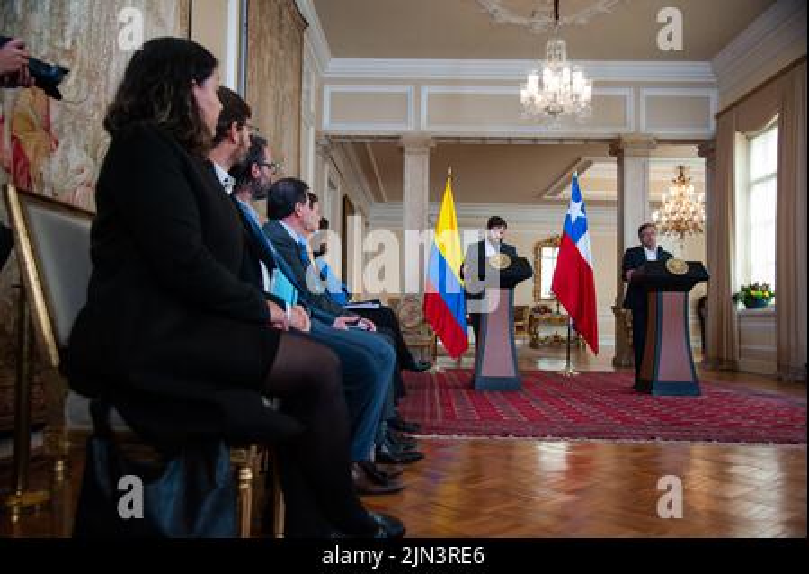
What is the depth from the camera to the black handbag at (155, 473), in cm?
114.3
